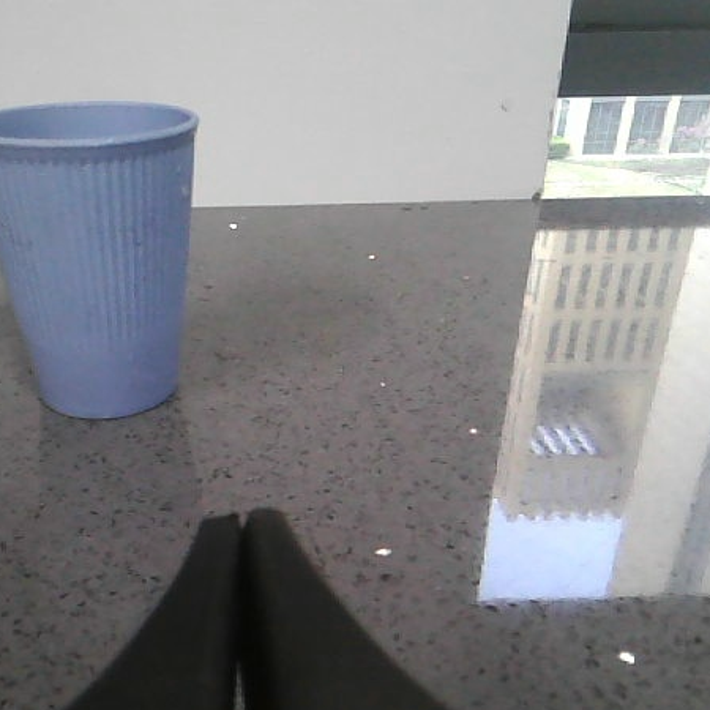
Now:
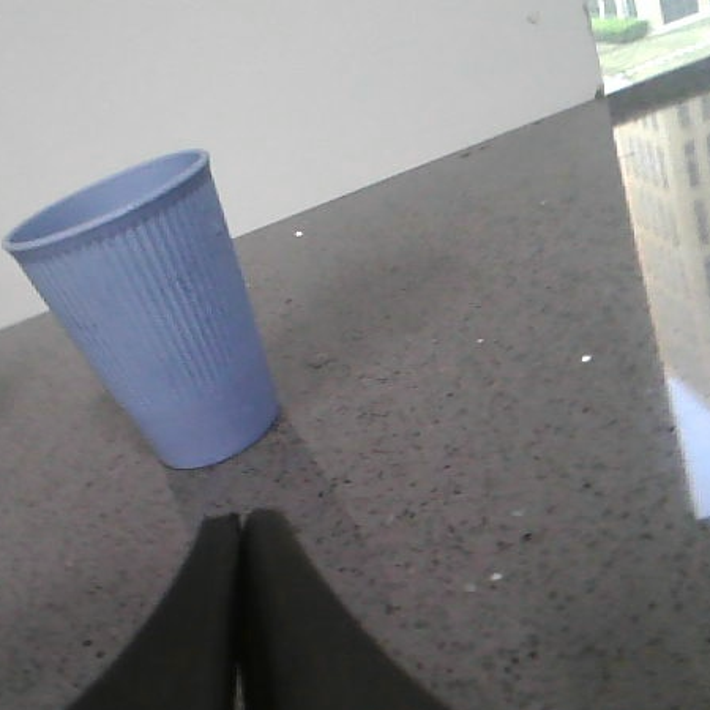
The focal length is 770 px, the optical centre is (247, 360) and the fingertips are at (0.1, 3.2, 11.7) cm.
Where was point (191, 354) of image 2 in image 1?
[117, 305]
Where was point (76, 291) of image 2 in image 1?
[24, 202]
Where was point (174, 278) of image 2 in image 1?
[128, 226]
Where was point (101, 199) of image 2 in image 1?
[70, 123]
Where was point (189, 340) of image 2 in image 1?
[120, 292]
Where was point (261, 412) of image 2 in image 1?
[160, 384]
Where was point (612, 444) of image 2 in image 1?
[480, 515]
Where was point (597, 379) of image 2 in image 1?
[479, 453]
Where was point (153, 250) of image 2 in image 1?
[119, 191]
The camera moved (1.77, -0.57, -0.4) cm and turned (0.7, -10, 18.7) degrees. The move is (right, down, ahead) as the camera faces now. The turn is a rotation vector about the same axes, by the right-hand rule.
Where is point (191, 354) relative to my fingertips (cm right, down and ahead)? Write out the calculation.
Same point in image 1: (117, 305)
Lens distortion: small
Without the rotation = (117, 305) rotated by (-0.7, 10, -18.7) degrees = (241, 337)
Shift in x = 241 - 191 = 50 px
Pixels from centre = 241 - 247 = -6 px
Depth = (focal length * move right - pixels from centre * move ahead) / shift = (770 * 1.77 - (-6) * (-0.4)) / 50 = (1362.9 - 2.4) / 50 = 1360.5 / 50 = 27.2 cm
Right of the camera = (x - centre x) * depth / focal length = (191 - 247) * 27.2 / 770 = -2.0 cm
Down from the camera = (y - centre y) * depth / focal length = (354 - 360) * 27.2 / 770 = -0.2 cm
Offset = (right, down, depth) - fingertips = (-2.0, -0.2, 27.2) - (0.1, 3.2, 11.7) = (-2.1, -3.4, 15.5) cm
Would closing now pinch that exact spot? no
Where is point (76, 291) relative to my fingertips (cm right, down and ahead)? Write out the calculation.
Same point in image 1: (24, 202)
Lens distortion: small
Without the rotation = (24, 202) rotated by (-0.7, 10, -18.7) degrees = (127, 273)
Shift in x = 127 - 76 = 51 px
Pixels from centre = 127 - 247 = -120 px
Depth = (focal length * move right - pixels from centre * move ahead) / shift = (770 * 1.77 - (-120) * (-0.4)) / 51 = (1362.9 - 48) / 51 = 1314.9 / 51 = 25.8 cm
Right of the camera = (x - centre x) * depth / focal length = (76 - 247) * 25.8 / 770 = -5.7 cm
Down from the camera = (y - centre y) * depth / focal length = (291 - 360) * 25.8 / 770 = -2.3 cm
Offset = (right, down, depth) - fingertips = (-5.7, -2.3, 25.8) - (0.1, 3.2, 11.7) = (-5.8, -5.5, 14.1) cm
Would closing now pinch that exact spot? no
